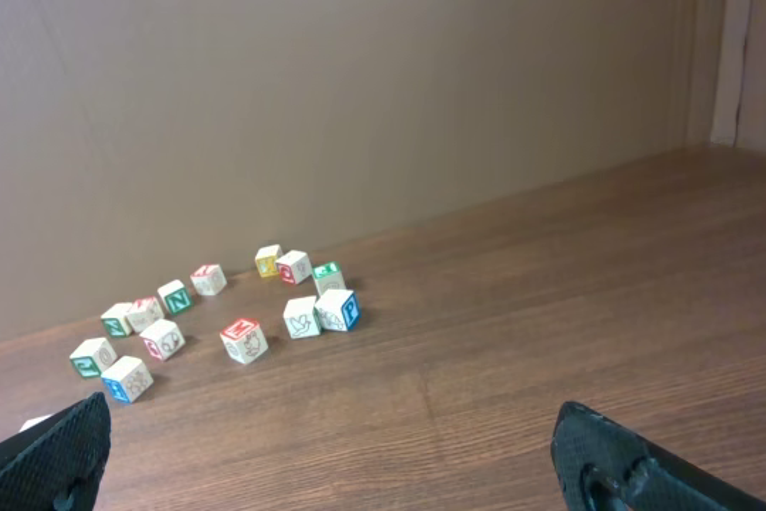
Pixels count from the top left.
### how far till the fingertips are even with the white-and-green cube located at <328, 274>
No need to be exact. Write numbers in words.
thirty-eight centimetres

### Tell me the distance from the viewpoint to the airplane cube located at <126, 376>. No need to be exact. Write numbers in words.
forty-three centimetres

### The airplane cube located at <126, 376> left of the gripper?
yes

